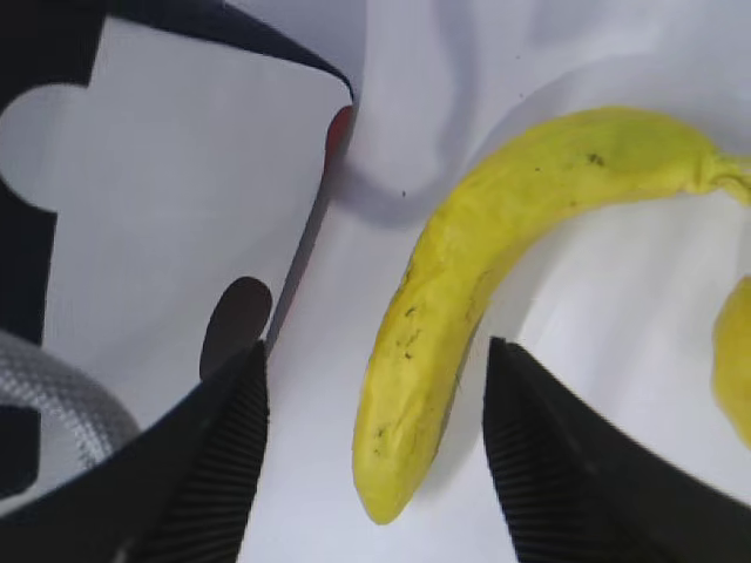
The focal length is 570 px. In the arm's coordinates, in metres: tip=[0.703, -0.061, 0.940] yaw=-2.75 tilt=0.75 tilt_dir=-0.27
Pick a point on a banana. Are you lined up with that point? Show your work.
Banana: pixel (493, 270)
Spot straight below the gripper: (557, 326)
Offset right in the picture ≈ -0.012 m
Offset up in the picture ≈ 0.022 m
Picture right, in the arm's axes = (cos(yaw), sin(yaw)) = (cos(-2.75), sin(-2.75)) = (-0.924, -0.382)
Picture up, in the arm's axes = (-sin(yaw), cos(yaw)) = (0.382, -0.924)
Move = offset right · picture right + offset up · picture up = -0.012 · (-0.924, -0.382) + 0.022 · (0.382, -0.924) = (0.019, -0.016) m
Goal = tip + move = (0.703, -0.061) + (0.019, -0.016) = (0.722, -0.077) m
Length of the move = √(0.019² + (-0.016)²) = 0.025 m
Lined up (within 0.02 m)? 0.025 ≥ 0.02, so no
